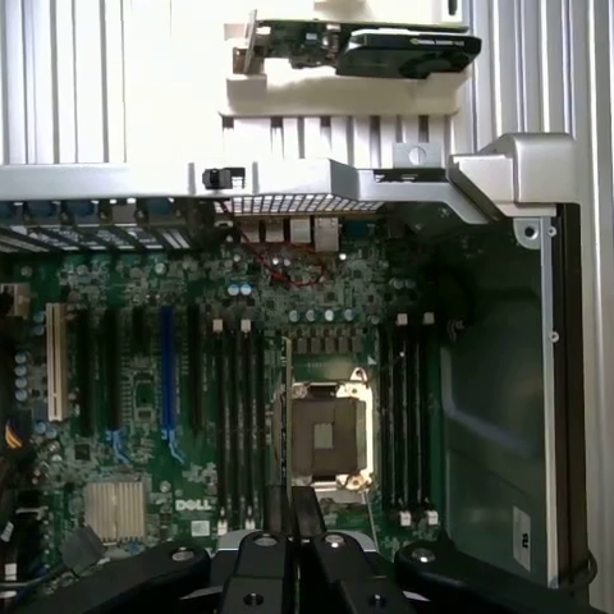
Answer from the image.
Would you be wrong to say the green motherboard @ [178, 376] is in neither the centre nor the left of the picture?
yes
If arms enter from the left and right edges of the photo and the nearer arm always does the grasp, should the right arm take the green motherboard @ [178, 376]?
no
